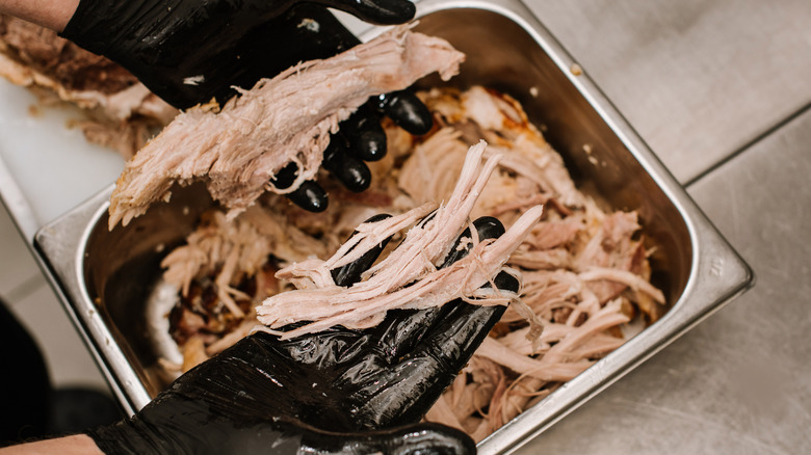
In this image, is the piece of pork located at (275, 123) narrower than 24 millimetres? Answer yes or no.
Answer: no
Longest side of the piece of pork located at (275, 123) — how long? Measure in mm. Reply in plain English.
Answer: Somewhere around 185 millimetres.
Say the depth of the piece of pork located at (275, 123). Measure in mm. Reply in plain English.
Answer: That's 346 millimetres.
